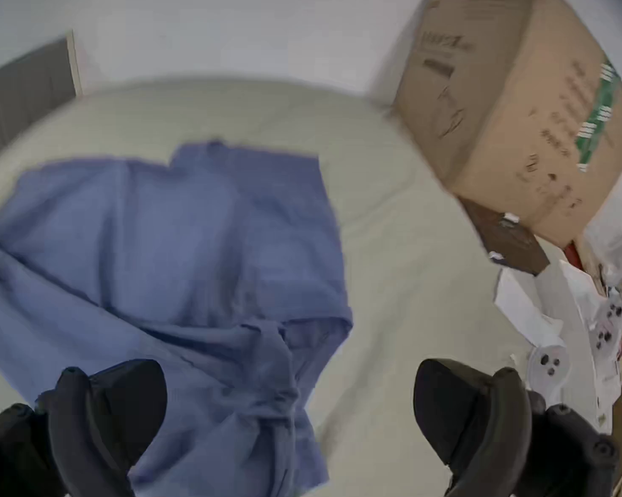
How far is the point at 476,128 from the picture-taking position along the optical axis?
0.336m

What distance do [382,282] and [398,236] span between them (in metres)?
0.082

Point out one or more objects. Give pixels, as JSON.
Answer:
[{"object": "shirt", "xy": [155, 257]}]

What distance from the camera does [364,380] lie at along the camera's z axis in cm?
18.1

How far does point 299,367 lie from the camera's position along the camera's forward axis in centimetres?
17.2

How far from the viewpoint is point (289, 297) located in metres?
0.202

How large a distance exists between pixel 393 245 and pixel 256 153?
225 millimetres

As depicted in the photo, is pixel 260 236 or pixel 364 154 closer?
pixel 260 236

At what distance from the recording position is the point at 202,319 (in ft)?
0.579

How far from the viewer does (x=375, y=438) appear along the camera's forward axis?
0.150 meters

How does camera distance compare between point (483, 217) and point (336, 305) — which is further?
point (483, 217)

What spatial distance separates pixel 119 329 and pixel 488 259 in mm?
489

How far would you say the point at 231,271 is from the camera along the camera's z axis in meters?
0.206

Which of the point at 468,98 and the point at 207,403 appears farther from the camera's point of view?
the point at 468,98

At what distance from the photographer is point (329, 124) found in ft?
1.593

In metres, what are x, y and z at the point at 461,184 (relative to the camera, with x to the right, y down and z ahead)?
(0.302, -0.128, 0.412)

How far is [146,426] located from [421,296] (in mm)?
262

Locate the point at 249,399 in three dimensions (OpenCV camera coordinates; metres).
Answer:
(-0.043, 0.109, 0.147)
